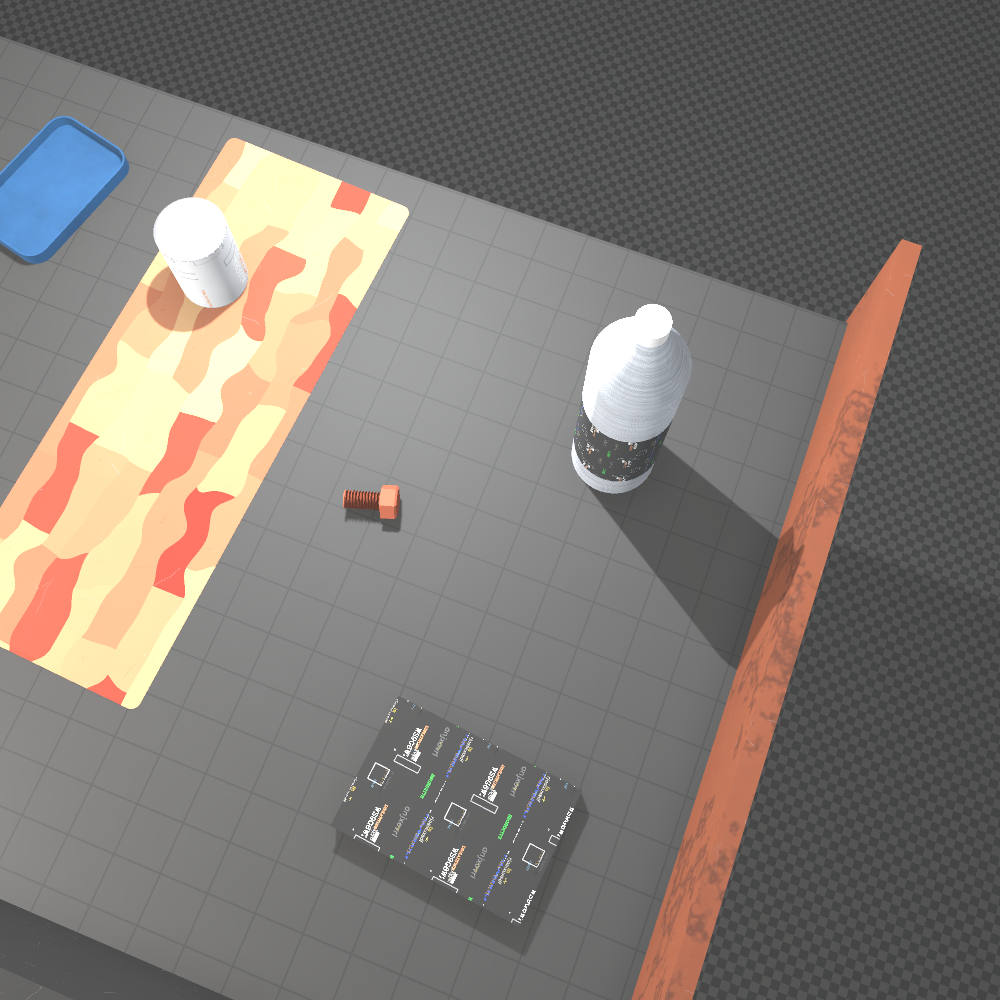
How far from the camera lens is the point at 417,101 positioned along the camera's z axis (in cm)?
228.8

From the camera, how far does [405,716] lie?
104.7 cm

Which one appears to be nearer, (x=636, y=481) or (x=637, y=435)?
(x=637, y=435)

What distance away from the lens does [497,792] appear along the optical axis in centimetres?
102.6

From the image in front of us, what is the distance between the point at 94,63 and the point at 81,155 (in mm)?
1248

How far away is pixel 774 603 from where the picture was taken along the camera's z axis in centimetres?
100.9

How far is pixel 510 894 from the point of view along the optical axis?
1.000 meters

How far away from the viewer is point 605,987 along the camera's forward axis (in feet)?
3.272

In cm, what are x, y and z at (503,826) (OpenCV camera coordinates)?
(0.3, 30.6, 101.7)

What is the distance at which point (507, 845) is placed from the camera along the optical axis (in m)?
1.012

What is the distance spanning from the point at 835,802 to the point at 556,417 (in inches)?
42.08

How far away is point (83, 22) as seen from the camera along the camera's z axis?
2346 mm

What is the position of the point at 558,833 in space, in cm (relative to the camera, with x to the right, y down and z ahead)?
(5.5, 31.2, 101.6)

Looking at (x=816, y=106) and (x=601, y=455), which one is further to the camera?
(x=816, y=106)

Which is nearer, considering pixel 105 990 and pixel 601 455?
pixel 105 990

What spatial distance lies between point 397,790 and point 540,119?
1656 millimetres

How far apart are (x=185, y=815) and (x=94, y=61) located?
73.40 inches

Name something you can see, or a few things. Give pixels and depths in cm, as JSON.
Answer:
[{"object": "tray", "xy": [56, 187], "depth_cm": 124.0}, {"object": "can", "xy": [201, 252], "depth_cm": 109.6}]
